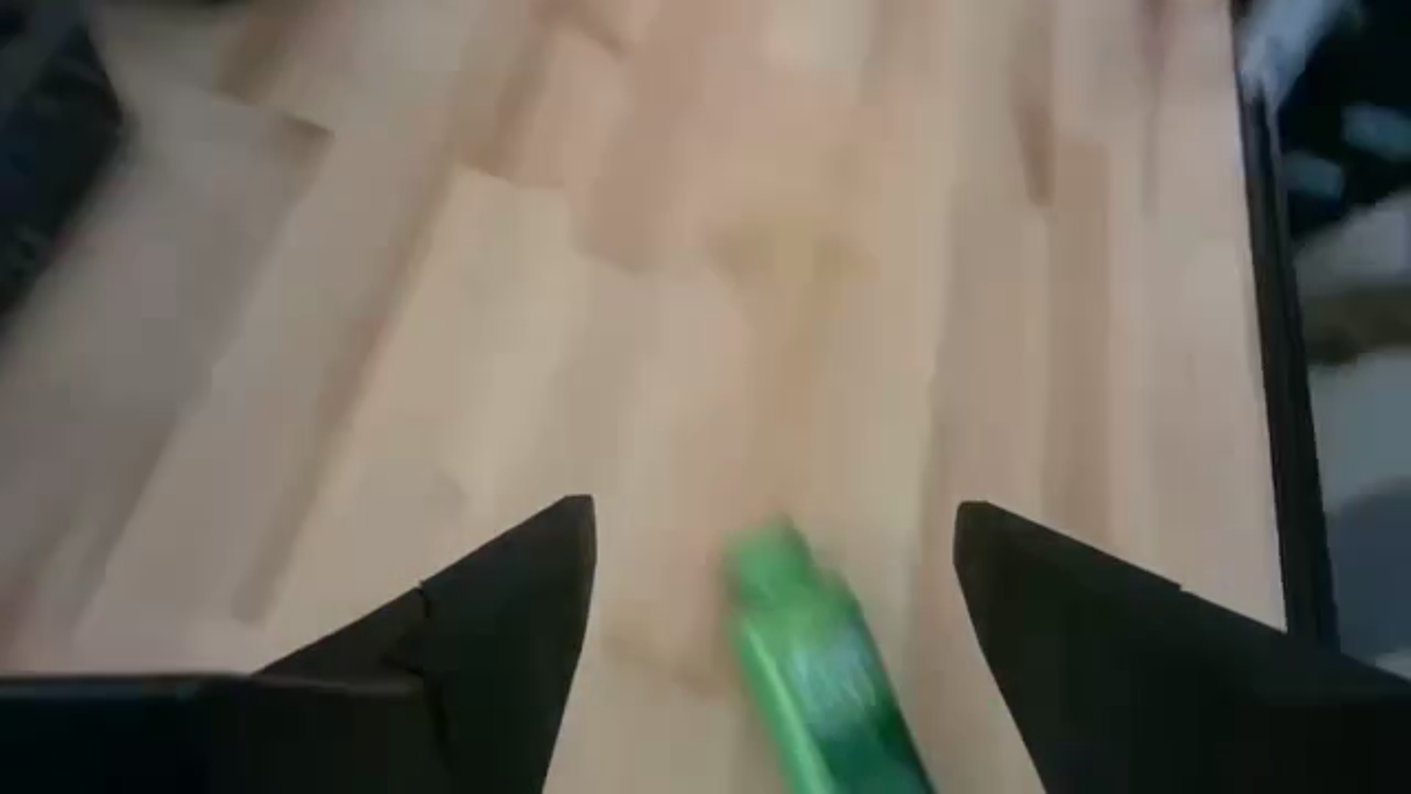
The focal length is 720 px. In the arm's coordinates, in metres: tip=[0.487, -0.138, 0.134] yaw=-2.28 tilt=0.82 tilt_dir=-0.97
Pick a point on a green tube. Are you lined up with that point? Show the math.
Green tube: at (814, 660)
Where the gripper would land, going straight down: (642, 629)
Error right in the image ≈ 0.042 m
Error up in the image ≈ -0.011 m
Image right, in the arm's axes = (cos(yaw), sin(yaw)) = (cos(-2.28), sin(-2.28)) = (-0.651, -0.759)
Image up, in the arm's axes = (-sin(yaw), cos(yaw)) = (0.759, -0.651)
Move = error right × image right + error up × image up = 0.042 × (-0.651, -0.759) + (-0.011) × (0.759, -0.651) = (-0.036, -0.025) m
Goal = tip + move = (0.487, -0.138) + (-0.036, -0.025) = (0.451, -0.163) m
Length of the move = √((-0.036)² + (-0.025)²) = 0.044 m
Lined up (within 0.02 m)? 0.044 ≥ 0.02, so no
